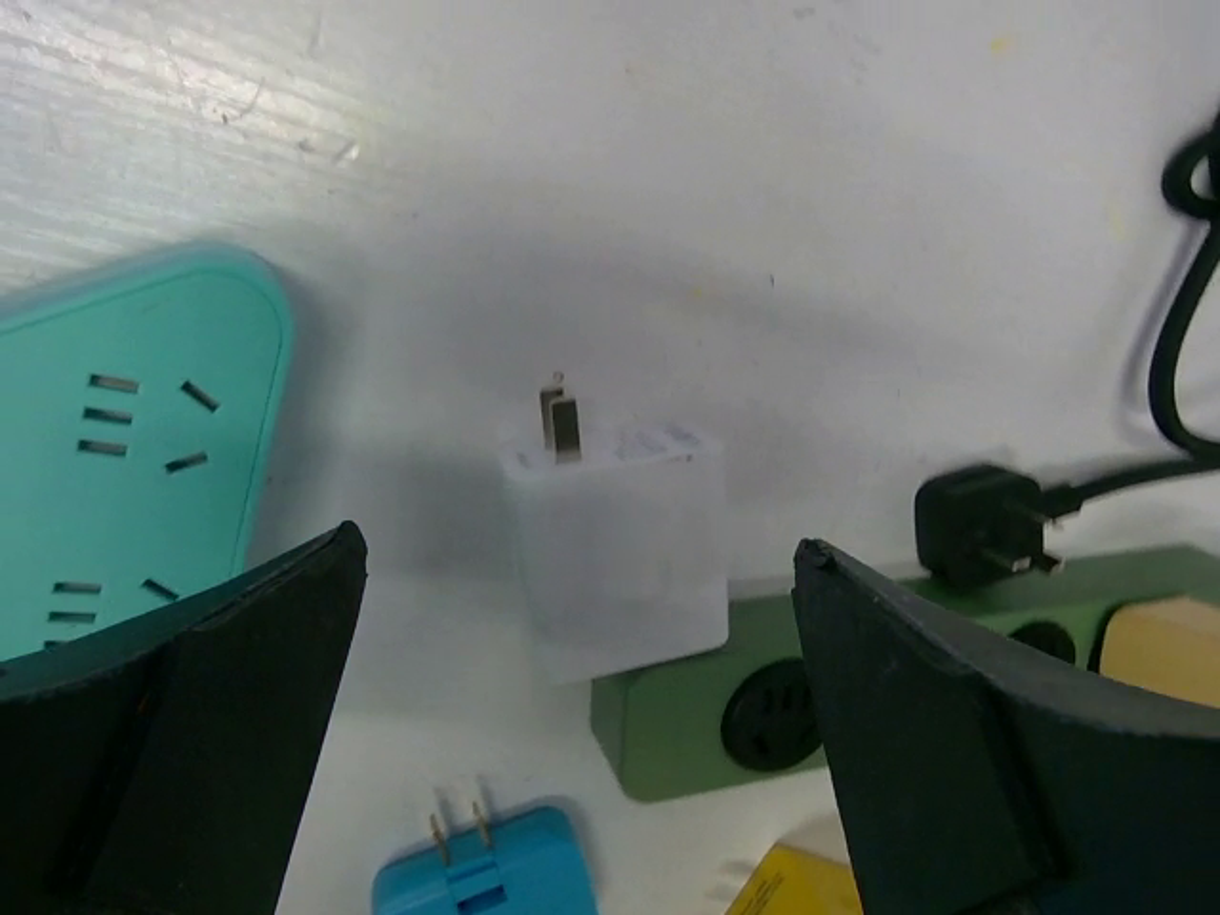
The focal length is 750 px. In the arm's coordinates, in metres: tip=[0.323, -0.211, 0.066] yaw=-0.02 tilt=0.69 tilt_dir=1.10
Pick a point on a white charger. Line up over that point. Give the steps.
White charger: pixel (620, 509)
Spot straight below the gripper: (546, 511)
Error right in the image ≈ 0.017 m
Error up in the image ≈ -0.001 m
Image right, in the arm's axes = (cos(yaw), sin(yaw)) = (cos(-0.02), sin(-0.02)) = (1.000, -0.020)
Image up, in the arm's axes = (-sin(yaw), cos(yaw)) = (0.020, 1.000)
Move = error right × image right + error up × image up = 0.017 × (1.000, -0.020) + (-0.001) × (0.020, 1.000) = (0.017, -0.001) m
Target = tip + move = (0.323, -0.211) + (0.017, -0.001) = (0.340, -0.212) m
Distance to move = √(0.017² + (-0.001)²) = 0.017 m
Lined up before moving (within 0.02 m)? 0.017 < 0.02, so yes
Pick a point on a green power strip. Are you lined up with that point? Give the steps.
Green power strip: pixel (662, 729)
Spot straight below the gripper: (546, 511)
Error right in the image ≈ 0.032 m
Error up in the image ≈ -0.066 m
Image right, in the arm's axes = (cos(yaw), sin(yaw)) = (cos(-0.02), sin(-0.02)) = (1.000, -0.020)
Image up, in the arm's axes = (-sin(yaw), cos(yaw)) = (0.020, 1.000)
Move = error right × image right + error up × image up = 0.032 × (1.000, -0.020) + (-0.066) × (0.020, 1.000) = (0.031, -0.067) m
Target = tip + move = (0.323, -0.211) + (0.031, -0.067) = (0.354, -0.278) m
Distance to move = √(0.031² + (-0.067)²) = 0.074 m
Lined up (within 0.02 m)? 0.074 ≥ 0.02, so no
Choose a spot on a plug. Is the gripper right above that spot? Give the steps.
Plug: pixel (980, 515)
Spot straight below the gripper: (546, 511)
Error right in the image ≈ 0.138 m
Error up in the image ≈ -0.018 m
Image right, in the arm's axes = (cos(yaw), sin(yaw)) = (cos(-0.02), sin(-0.02)) = (1.000, -0.020)
Image up, in the arm's axes = (-sin(yaw), cos(yaw)) = (0.020, 1.000)
Move = error right × image right + error up × image up = 0.138 × (1.000, -0.020) + (-0.018) × (0.020, 1.000) = (0.138, -0.021) m
Target = tip + move = (0.323, -0.211) + (0.138, -0.021) = (0.461, -0.232) m
Distance to move = √(0.138² + (-0.021)²) = 0.140 m
Lined up (within 0.02 m)? 0.140 ≥ 0.02, so no
